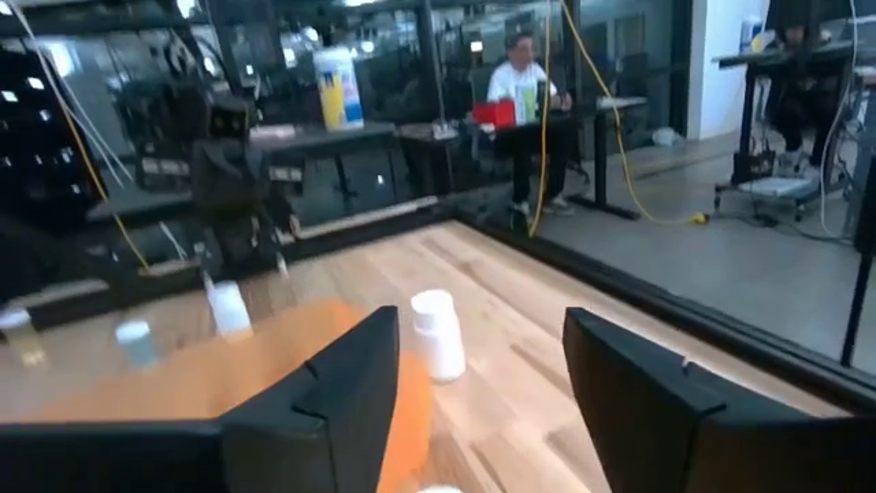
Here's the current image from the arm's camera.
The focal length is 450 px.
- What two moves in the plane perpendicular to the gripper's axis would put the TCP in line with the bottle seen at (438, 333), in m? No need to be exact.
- Left 0.02 meters and down 0.14 meters
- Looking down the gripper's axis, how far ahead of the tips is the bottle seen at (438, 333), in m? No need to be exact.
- Approx. 0.23 meters
